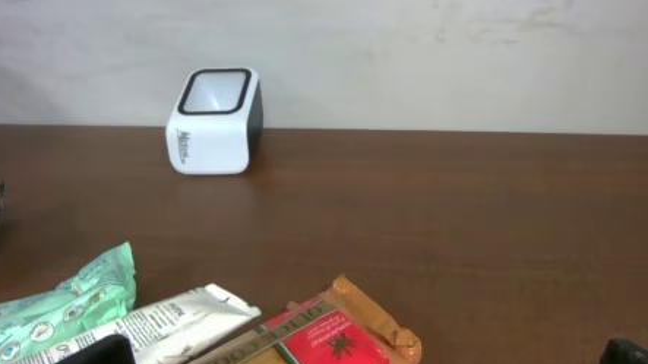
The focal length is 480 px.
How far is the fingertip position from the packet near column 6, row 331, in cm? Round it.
29
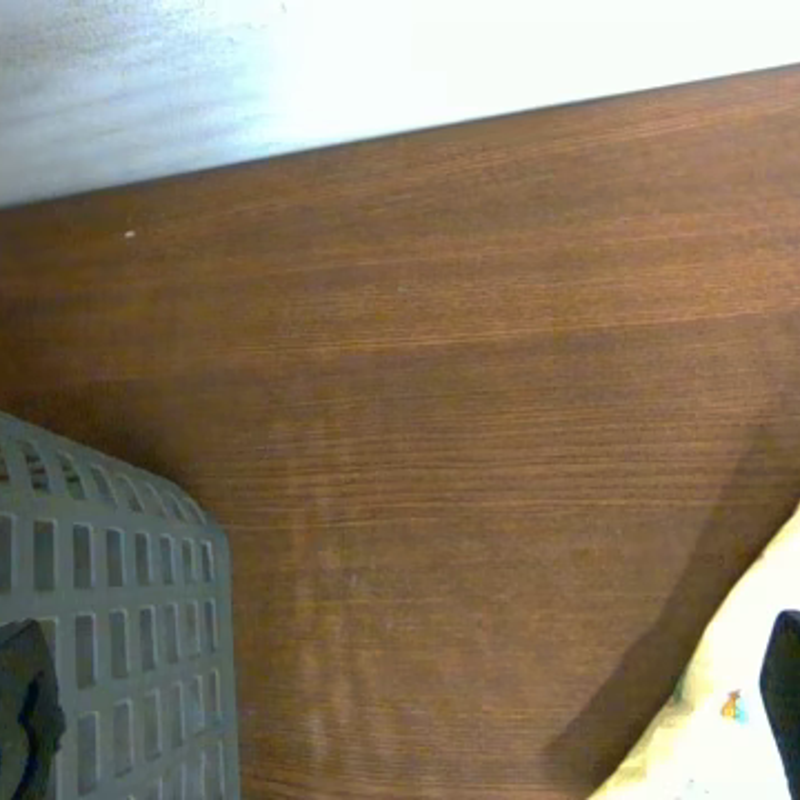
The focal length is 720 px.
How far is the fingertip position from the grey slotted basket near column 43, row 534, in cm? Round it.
25
